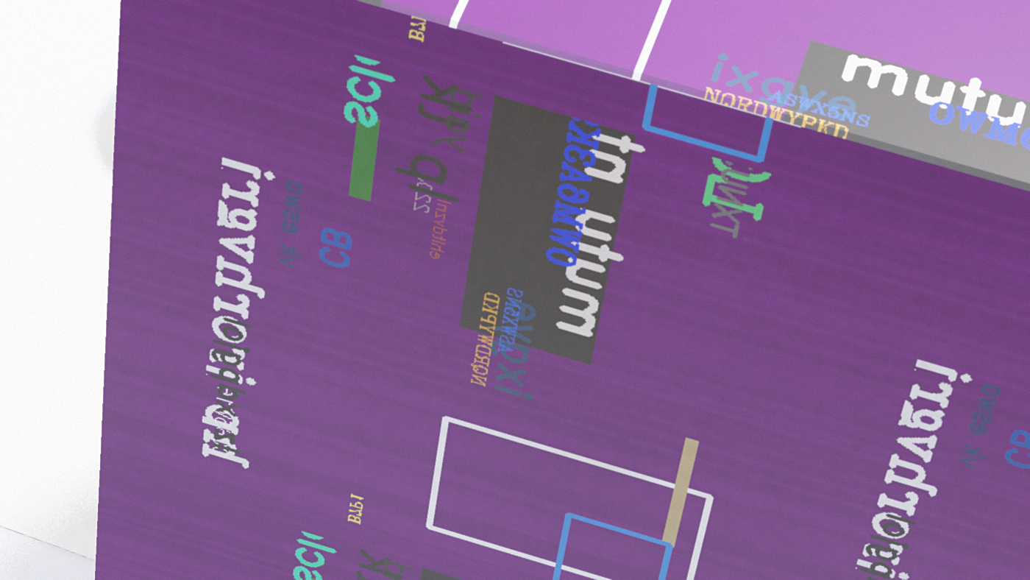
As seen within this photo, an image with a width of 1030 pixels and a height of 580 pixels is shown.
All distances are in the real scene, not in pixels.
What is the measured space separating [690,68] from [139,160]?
0.098m

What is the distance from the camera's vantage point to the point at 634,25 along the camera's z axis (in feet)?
1.730

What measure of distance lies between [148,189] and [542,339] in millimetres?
69

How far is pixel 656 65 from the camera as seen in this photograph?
1.711 ft

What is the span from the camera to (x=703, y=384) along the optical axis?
561 millimetres

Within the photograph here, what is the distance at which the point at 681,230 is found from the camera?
53.9 cm

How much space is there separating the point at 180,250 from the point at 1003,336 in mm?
138

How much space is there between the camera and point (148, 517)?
626 millimetres

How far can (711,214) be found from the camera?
53.5 cm

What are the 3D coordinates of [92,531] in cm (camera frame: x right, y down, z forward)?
(-10.3, 5.9, 84.1)

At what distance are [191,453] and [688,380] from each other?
0.326 ft

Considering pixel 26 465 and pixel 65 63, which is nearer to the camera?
pixel 26 465

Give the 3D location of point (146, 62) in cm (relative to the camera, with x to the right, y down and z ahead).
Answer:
(-5.9, -3.6, 54.7)

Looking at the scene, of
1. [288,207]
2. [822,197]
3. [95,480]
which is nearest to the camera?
[822,197]

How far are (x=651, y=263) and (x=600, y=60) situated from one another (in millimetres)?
40

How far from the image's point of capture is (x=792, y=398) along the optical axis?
0.558 m

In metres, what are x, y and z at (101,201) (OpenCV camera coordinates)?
(-0.110, -0.024, 0.918)

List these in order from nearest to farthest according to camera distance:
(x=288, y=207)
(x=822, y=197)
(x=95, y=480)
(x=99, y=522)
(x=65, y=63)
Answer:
(x=822, y=197) → (x=288, y=207) → (x=99, y=522) → (x=95, y=480) → (x=65, y=63)

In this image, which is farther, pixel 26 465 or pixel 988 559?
pixel 26 465

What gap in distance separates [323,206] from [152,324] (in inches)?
1.91

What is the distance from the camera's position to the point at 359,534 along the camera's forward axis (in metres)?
0.613

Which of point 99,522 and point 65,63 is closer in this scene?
point 99,522

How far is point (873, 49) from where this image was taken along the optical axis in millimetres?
530
